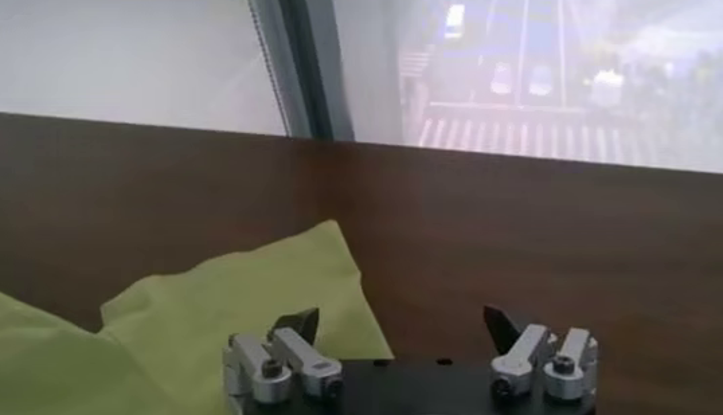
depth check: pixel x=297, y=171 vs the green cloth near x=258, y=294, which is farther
pixel x=297, y=171

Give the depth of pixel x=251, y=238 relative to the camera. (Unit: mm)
332 millimetres

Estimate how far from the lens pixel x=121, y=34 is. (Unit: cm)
60.2 centimetres

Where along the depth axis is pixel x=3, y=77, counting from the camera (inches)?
27.9 inches

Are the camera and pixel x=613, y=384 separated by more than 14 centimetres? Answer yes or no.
yes

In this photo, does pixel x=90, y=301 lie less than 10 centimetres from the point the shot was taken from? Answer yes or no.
no

